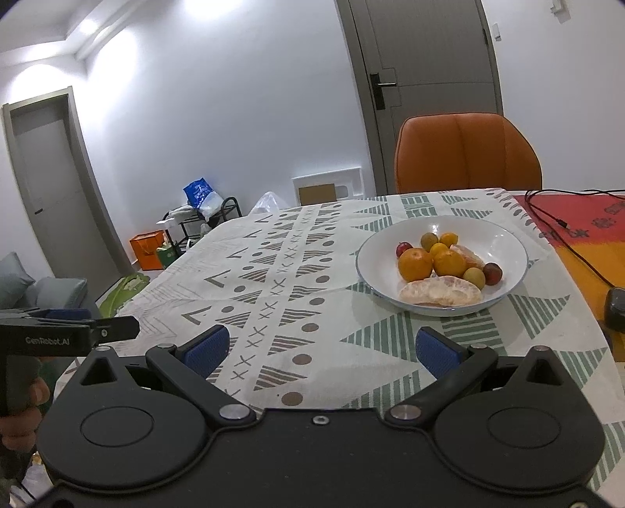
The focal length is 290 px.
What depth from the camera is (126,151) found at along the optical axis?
79.74 inches

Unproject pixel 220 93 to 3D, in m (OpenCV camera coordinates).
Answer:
(-0.688, -1.124, 1.685)

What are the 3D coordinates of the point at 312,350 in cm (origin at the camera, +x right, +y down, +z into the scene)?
(-0.9, 9.2, 28.3)

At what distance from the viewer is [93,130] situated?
190.2 centimetres

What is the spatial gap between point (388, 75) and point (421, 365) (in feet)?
5.645

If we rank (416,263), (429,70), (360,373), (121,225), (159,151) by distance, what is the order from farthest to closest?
(121,225), (159,151), (429,70), (416,263), (360,373)

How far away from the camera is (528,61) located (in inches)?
33.87

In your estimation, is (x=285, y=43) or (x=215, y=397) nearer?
(x=215, y=397)

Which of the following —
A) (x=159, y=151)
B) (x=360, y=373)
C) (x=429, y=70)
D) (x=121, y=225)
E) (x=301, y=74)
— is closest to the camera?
(x=360, y=373)

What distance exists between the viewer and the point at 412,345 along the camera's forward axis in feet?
0.852

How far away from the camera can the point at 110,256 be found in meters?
2.333

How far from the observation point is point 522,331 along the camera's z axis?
0.758 feet

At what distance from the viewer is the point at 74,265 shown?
6.188 ft

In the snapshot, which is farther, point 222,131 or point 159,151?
point 159,151

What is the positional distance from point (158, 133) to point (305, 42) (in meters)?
1.324

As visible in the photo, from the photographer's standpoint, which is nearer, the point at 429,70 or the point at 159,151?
the point at 429,70

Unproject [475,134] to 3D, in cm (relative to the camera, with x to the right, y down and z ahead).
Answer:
(47.7, -38.4, 75.4)

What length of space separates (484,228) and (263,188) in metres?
1.810

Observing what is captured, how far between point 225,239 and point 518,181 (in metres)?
0.832

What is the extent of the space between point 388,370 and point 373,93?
5.589 feet

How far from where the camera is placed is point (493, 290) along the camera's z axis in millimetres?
275

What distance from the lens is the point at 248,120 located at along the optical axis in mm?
1759

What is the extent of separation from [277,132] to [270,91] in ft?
0.939
